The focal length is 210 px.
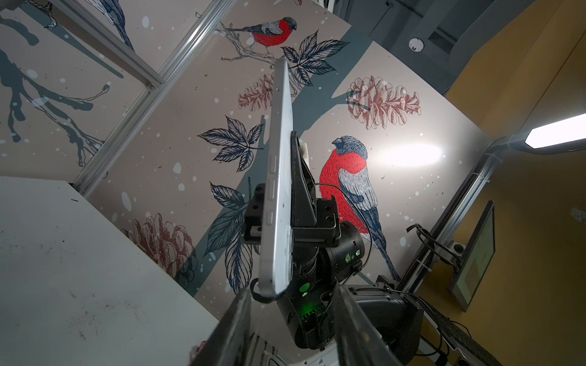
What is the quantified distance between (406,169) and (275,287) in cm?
68.1

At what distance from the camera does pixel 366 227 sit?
0.652 meters

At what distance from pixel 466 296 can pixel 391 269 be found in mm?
208

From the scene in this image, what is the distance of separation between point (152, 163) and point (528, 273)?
1296mm

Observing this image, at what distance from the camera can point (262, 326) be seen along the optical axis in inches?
25.52

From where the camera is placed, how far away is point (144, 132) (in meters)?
0.710

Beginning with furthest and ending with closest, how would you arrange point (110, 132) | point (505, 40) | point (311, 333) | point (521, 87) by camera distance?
point (505, 40)
point (521, 87)
point (110, 132)
point (311, 333)

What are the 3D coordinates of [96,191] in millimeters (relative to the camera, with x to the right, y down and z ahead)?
(-665, 43, 703)

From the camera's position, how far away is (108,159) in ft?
2.287

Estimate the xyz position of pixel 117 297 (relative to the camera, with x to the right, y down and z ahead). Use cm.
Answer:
(-37.7, 24.2, 44.6)

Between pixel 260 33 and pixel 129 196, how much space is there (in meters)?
0.681

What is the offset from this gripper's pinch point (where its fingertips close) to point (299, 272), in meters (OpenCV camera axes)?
(0.010, 0.047, 0.136)

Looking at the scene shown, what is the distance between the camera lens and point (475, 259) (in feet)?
1.737

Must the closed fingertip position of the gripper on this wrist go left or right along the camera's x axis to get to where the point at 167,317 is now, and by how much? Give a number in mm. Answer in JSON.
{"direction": "left", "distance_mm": 295}

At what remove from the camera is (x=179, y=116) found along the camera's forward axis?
70.3cm

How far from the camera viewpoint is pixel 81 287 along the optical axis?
41.3cm

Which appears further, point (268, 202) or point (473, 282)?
point (473, 282)

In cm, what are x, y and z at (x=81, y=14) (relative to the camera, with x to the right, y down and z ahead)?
(-45.0, -32.9, 44.0)

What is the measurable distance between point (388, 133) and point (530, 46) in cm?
88.2

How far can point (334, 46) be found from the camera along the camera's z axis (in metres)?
0.676

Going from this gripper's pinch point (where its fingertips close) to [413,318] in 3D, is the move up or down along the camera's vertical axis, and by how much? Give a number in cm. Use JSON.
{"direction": "down", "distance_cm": 17.5}

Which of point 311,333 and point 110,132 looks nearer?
point 311,333

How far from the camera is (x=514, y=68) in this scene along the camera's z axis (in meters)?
0.896

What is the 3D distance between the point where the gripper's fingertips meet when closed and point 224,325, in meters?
0.033

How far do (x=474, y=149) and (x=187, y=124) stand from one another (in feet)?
3.109

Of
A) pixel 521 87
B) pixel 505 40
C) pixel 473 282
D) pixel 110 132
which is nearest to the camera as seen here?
pixel 473 282

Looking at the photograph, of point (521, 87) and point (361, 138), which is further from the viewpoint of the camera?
point (521, 87)
